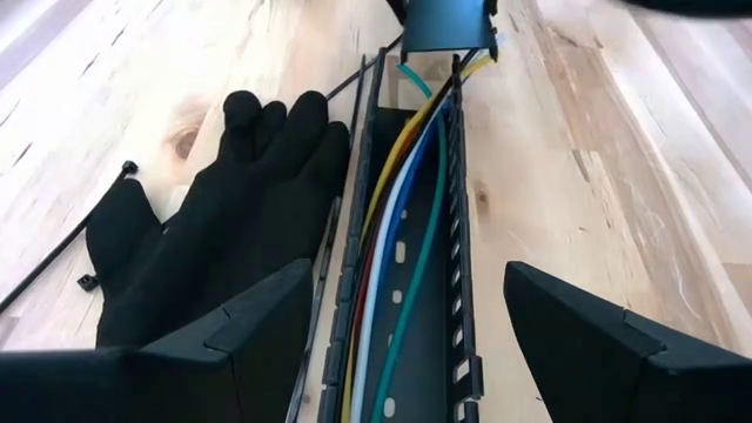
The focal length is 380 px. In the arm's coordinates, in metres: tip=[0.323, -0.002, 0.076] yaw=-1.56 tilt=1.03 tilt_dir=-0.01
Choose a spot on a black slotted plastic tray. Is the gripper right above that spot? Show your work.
Black slotted plastic tray: at (429, 394)
Where the gripper would land: (396, 362)
Offset right in the picture ≈ 0.014 m
Offset up in the picture ≈ -0.012 m
Picture right, in the arm's axes = (cos(yaw), sin(yaw)) = (cos(-1.56), sin(-1.56)) = (0.011, -1.000)
Picture up, in the arm's axes = (-sin(yaw), cos(yaw)) = (1.000, 0.011)
Move = offset right × picture right + offset up × picture up = 0.014 × (0.011, -1.000) + (-0.012) × (1.000, 0.011) = (-0.012, -0.014) m
New position = tip + move = (0.323, -0.002) + (-0.012, -0.014) = (0.311, -0.016) m
Distance to move = √((-0.012)² + (-0.014)²) = 0.018 m
Lined up (within 0.02 m)? 0.018 < 0.02, so yes
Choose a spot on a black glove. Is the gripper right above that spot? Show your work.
Black glove: at (176, 266)
Where the gripper would land: (396, 362)
Offset right in the picture ≈ -0.099 m
Offset up in the picture ≈ 0.035 m
Picture right, in the arm's axes = (cos(yaw), sin(yaw)) = (cos(-1.56), sin(-1.56)) = (0.011, -1.000)
Picture up, in the arm's axes = (-sin(yaw), cos(yaw)) = (1.000, 0.011)
Move = offset right × picture right + offset up × picture up = -0.099 × (0.011, -1.000) + 0.035 × (1.000, 0.011) = (0.034, 0.099) m
New position = tip + move = (0.323, -0.002) + (0.034, 0.099) = (0.357, 0.097) m
Distance to move = √(0.034² + 0.099²) = 0.105 m
Lined up (within 0.02 m)? 0.105 ≥ 0.02, so no
